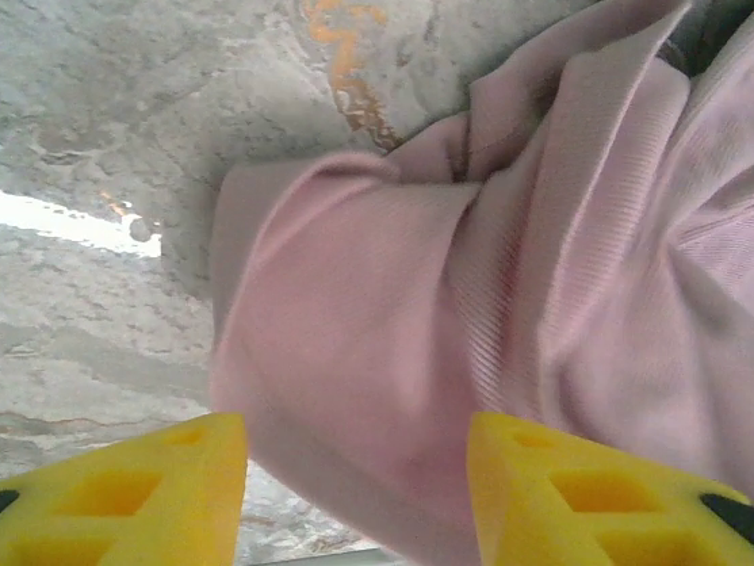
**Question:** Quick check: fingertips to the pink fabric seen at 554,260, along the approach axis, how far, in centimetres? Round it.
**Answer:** The pink fabric seen at 554,260 is 4 centimetres ahead.

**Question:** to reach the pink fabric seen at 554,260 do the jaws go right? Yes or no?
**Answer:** yes

